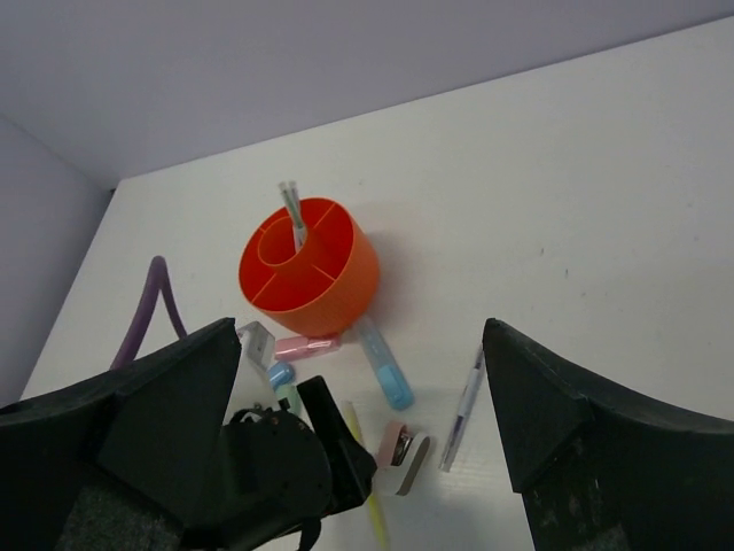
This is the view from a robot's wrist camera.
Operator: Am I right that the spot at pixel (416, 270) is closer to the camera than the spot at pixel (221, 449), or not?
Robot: no
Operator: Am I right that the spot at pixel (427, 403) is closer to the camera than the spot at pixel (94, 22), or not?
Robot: yes
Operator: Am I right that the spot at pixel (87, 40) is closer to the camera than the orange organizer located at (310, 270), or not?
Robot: no
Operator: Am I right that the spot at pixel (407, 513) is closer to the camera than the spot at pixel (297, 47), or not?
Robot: yes
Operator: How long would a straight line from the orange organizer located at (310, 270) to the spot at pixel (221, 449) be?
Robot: 0.281 meters
